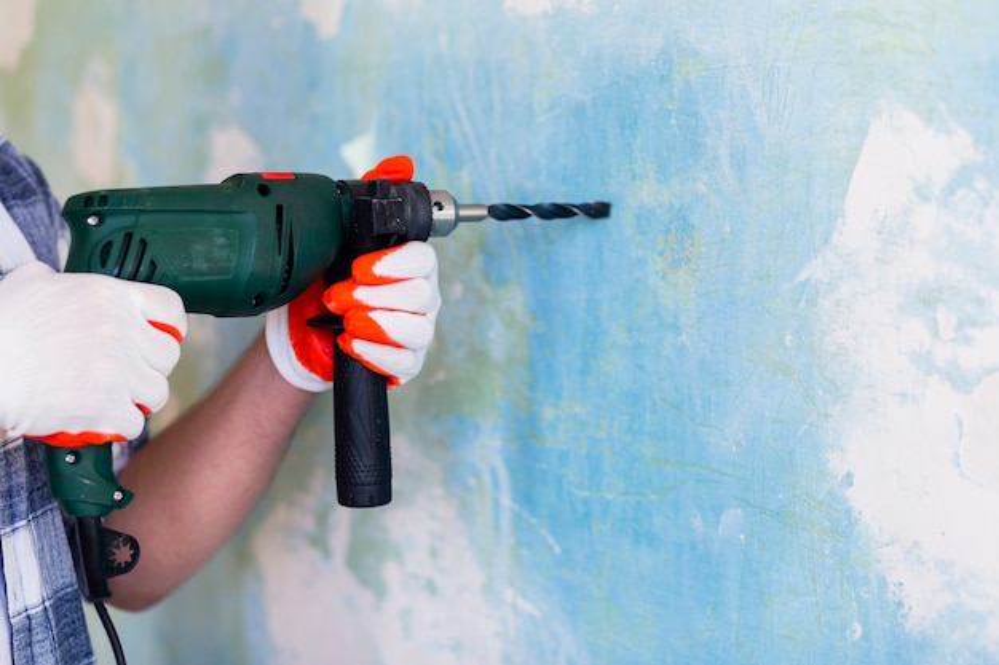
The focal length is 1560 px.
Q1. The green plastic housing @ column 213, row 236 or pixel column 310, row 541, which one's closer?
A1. the green plastic housing @ column 213, row 236

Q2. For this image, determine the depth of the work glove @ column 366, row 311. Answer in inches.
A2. 42.3 in

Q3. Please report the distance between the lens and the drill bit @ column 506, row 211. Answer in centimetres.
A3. 109.5 cm

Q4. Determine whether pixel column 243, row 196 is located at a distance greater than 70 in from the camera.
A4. no

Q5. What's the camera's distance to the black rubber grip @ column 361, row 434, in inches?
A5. 42.5 in

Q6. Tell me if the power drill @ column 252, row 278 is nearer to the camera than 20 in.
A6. no

